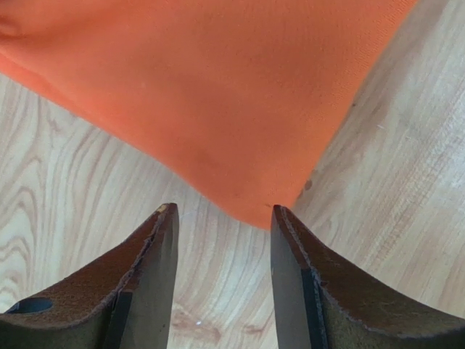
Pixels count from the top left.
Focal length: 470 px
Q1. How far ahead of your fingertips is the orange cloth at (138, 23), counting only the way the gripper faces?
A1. Roughly 6.5 cm.

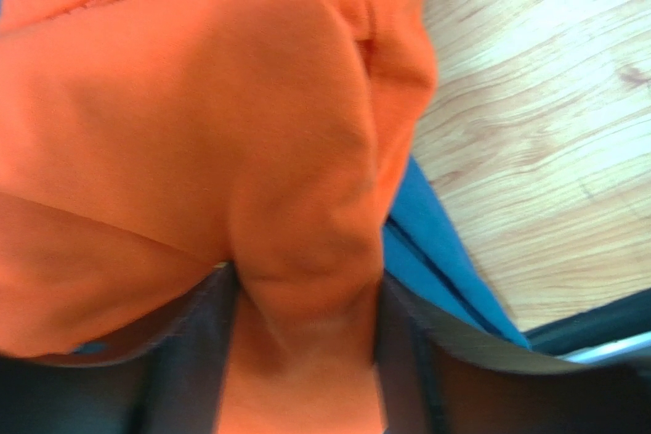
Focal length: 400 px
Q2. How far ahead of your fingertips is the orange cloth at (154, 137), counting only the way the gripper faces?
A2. Roughly 2.6 cm.

